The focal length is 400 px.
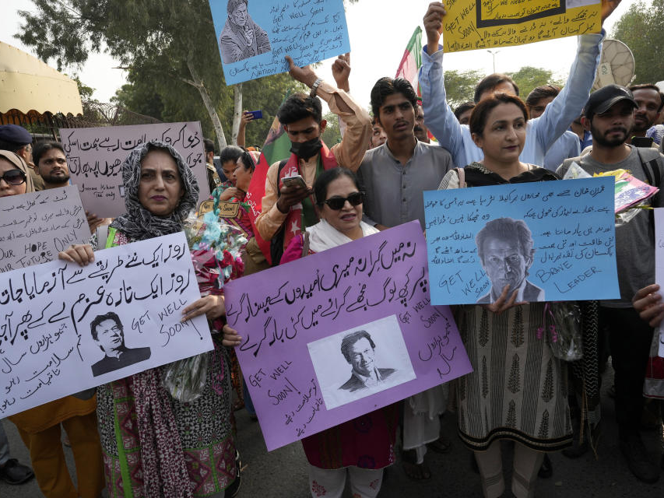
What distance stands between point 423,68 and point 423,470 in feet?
8.82

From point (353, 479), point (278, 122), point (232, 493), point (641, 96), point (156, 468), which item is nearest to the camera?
point (156, 468)

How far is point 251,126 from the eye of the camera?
31.0 meters

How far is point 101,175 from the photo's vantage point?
2.82 m

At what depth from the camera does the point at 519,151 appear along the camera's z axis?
197 cm

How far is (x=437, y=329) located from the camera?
2.02 meters

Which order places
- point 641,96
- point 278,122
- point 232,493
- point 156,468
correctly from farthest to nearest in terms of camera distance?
point 641,96 > point 278,122 > point 232,493 > point 156,468

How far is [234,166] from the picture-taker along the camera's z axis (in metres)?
5.07

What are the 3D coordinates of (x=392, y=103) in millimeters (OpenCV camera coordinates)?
(382, -919, 2497)

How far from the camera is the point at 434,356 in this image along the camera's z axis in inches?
78.8

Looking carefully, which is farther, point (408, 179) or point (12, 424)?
point (12, 424)

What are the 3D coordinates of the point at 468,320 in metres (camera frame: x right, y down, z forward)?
(0.73, 0.39, 2.12)

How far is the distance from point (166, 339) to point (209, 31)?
69.8ft

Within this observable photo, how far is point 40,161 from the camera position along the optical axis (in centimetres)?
309

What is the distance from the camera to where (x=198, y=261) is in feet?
6.34

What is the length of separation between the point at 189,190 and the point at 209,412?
3.57 feet

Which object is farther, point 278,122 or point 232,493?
point 278,122

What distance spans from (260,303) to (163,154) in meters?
0.86

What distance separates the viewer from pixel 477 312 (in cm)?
206

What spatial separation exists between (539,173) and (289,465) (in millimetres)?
2635

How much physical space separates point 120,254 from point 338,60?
1837mm

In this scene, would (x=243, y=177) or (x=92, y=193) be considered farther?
(x=243, y=177)

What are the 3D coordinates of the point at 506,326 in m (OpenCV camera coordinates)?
(0.89, 0.39, 2.01)
